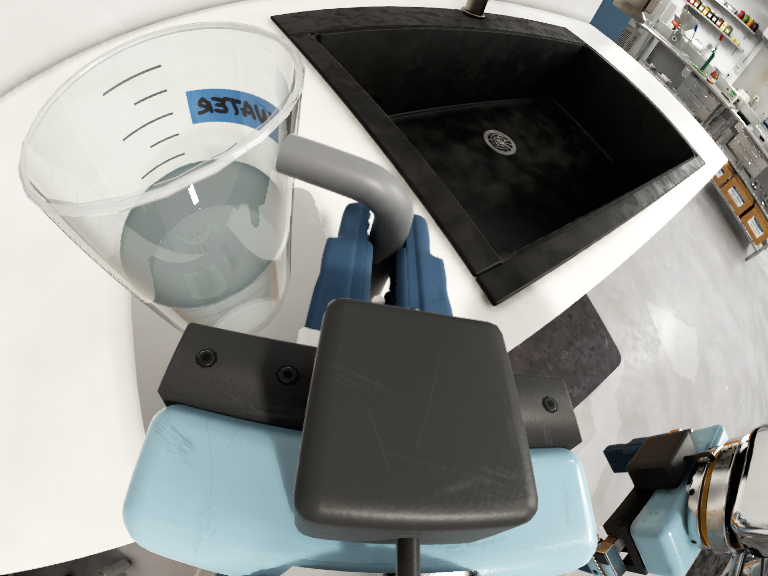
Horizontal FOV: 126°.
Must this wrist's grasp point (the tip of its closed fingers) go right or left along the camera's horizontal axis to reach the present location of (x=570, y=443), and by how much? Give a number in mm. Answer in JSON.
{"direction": "right", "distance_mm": 45}

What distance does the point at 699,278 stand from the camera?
184.1 centimetres

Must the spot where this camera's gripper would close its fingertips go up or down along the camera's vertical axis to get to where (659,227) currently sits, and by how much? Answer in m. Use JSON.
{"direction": "up", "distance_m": 0.071}

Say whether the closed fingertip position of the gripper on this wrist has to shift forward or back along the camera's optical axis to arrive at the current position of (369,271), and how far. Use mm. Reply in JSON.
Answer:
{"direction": "back", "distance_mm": 41}

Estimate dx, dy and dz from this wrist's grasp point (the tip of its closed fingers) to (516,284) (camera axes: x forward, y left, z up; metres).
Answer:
(0.153, -0.124, -0.021)

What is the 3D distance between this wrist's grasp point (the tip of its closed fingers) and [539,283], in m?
0.231

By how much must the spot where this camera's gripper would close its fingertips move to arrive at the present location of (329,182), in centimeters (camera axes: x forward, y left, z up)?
(-5.2, 1.5, 0.9)

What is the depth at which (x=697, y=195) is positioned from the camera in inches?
94.92

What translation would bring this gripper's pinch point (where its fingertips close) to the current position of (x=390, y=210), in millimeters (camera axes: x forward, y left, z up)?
(-47, -3, 1)

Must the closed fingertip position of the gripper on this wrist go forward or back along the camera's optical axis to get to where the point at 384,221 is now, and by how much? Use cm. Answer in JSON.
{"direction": "back", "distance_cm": 4.2}

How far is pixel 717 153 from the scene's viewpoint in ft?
2.471

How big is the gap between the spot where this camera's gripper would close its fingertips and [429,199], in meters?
0.192

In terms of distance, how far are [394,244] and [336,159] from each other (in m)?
0.038

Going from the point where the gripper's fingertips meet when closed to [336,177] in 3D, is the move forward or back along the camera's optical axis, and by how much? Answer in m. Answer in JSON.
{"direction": "back", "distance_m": 0.054}

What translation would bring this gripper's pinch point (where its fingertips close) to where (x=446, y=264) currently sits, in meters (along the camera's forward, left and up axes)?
(0.157, -0.058, -0.003)

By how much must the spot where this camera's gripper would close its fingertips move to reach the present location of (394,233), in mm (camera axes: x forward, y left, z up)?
(-37, -5, -5)

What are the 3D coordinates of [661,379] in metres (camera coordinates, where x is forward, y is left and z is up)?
(1.399, -1.463, -0.482)

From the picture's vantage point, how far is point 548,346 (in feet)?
4.388
